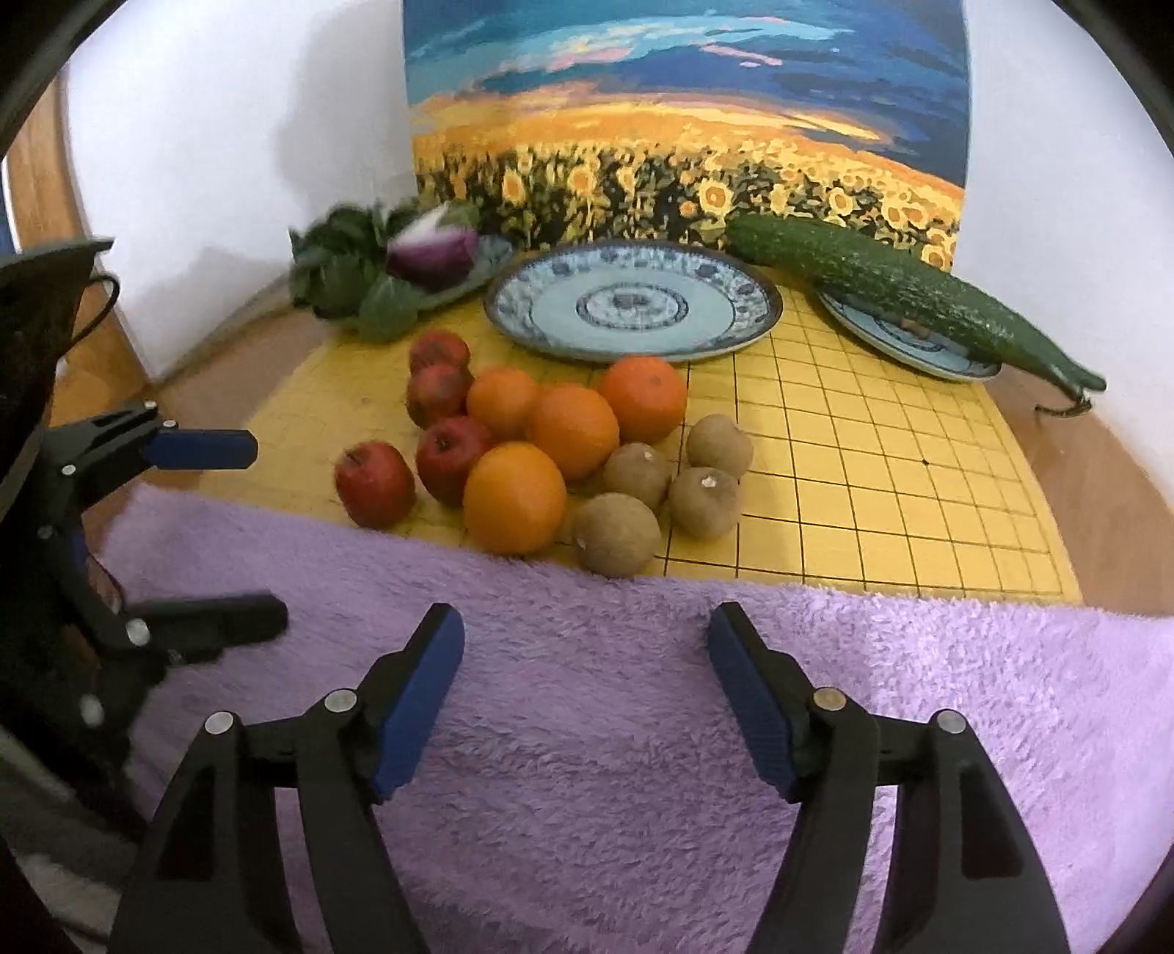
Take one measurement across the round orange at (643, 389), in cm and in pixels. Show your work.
True size ≈ 3.5 cm
Edge pixels: (628, 357), (666, 437)
Size in pixels = √((666 - 628)² + (437 - 357)²) = 89 px
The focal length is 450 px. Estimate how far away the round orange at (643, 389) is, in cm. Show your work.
Depth = focal length × true size / size in pixels = 450 × 3.5 / 89 = 17.7 cm
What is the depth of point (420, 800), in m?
0.093
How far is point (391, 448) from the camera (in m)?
0.156
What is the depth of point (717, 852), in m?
0.080
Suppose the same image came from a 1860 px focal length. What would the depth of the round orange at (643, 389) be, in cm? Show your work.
Depth = focal length × true size / size in pixels = 1860 × 3.5 / 89 = 73.1 cm
